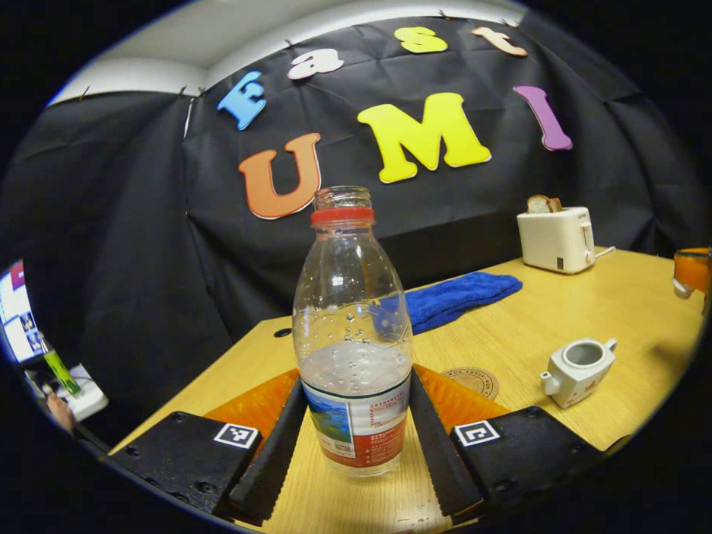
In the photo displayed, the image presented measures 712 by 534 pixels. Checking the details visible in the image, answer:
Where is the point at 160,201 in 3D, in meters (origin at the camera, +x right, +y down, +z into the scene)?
(-0.632, -0.241, 0.559)

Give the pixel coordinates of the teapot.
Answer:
(576, 362)

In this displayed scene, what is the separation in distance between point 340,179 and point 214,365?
631 millimetres

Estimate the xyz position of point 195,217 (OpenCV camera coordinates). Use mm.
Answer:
(-536, -185, 656)

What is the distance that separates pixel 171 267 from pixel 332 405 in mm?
744

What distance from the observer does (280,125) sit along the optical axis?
2.076ft

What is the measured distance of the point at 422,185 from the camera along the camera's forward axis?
606mm

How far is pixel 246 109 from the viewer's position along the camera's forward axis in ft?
2.069

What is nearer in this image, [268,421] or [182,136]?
[268,421]

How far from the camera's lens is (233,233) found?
2.203 feet

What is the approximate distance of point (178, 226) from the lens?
61.6cm

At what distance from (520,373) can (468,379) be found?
70 millimetres

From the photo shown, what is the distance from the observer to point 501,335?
0.319 m

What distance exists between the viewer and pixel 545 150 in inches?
19.26

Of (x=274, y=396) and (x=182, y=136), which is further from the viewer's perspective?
(x=182, y=136)

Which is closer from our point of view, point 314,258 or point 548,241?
point 314,258

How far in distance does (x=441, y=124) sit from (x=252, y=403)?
30.69 inches

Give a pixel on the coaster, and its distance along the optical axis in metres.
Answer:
(472, 381), 0.238 metres

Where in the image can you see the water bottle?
(352, 348)

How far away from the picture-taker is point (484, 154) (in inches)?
21.83
